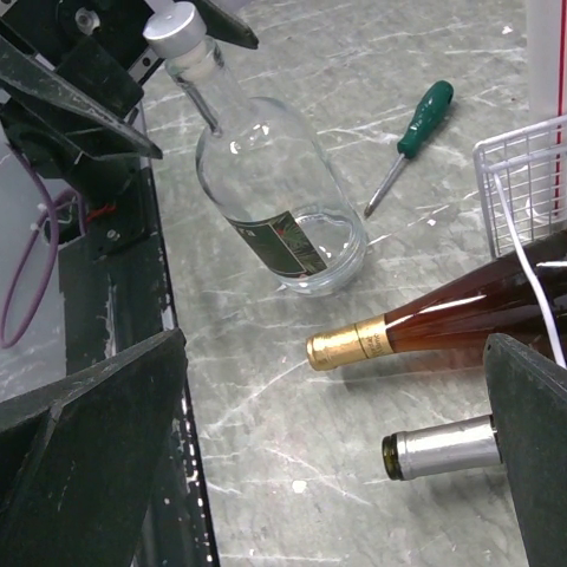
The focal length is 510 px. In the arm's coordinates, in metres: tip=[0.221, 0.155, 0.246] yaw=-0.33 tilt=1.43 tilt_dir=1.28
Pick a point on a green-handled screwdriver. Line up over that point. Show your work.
Green-handled screwdriver: at (437, 97)
Where the gripper would land: (437, 474)
Error right in the image ≈ 0.028 m
Error up in the image ≈ 0.353 m
Image right, in the arm's axes = (cos(yaw), sin(yaw)) = (cos(-0.33), sin(-0.33)) = (0.946, -0.324)
Image up, in the arm's axes = (-sin(yaw), cos(yaw)) = (0.324, 0.946)
Move = error right × image right + error up × image up = 0.028 × (0.946, -0.324) + 0.353 × (0.324, 0.946) = (0.141, 0.325) m
New position = tip + move = (0.221, 0.155) + (0.141, 0.325) = (0.362, 0.480) m
Distance to move = √(0.141² + 0.325²) = 0.354 m
Lined up before moving (within 0.02 m)? 0.354 ≥ 0.02, so no
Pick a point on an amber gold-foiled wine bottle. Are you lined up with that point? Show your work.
Amber gold-foiled wine bottle: at (483, 304)
Where the gripper would land: (437, 474)
Error right in the image ≈ 0.042 m
Error up in the image ≈ 0.103 m
Image right, in the arm's axes = (cos(yaw), sin(yaw)) = (cos(-0.33), sin(-0.33)) = (0.946, -0.324)
Image up, in the arm's axes = (-sin(yaw), cos(yaw)) = (0.324, 0.946)
Move = error right × image right + error up × image up = 0.042 × (0.946, -0.324) + 0.103 × (0.324, 0.946) = (0.073, 0.084) m
New position = tip + move = (0.221, 0.155) + (0.073, 0.084) = (0.294, 0.239) m
Distance to move = √(0.073² + 0.084²) = 0.111 m
Lined up (within 0.02 m)? 0.111 ≥ 0.02, so no
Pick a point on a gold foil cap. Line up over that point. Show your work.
Gold foil cap: at (354, 343)
Where the gripper would land: (437, 474)
Error right in the image ≈ -0.051 m
Error up in the image ≈ 0.094 m
Image right, in the arm's axes = (cos(yaw), sin(yaw)) = (cos(-0.33), sin(-0.33)) = (0.946, -0.324)
Image up, in the arm's axes = (-sin(yaw), cos(yaw)) = (0.324, 0.946)
Move = error right × image right + error up × image up = -0.051 × (0.946, -0.324) + 0.094 × (0.324, 0.946) = (-0.018, 0.105) m
New position = tip + move = (0.221, 0.155) + (-0.018, 0.105) = (0.203, 0.260) m
Distance to move = √((-0.018)² + 0.105²) = 0.107 m
Lined up before moving (within 0.02 m)? 0.107 ≥ 0.02, so no
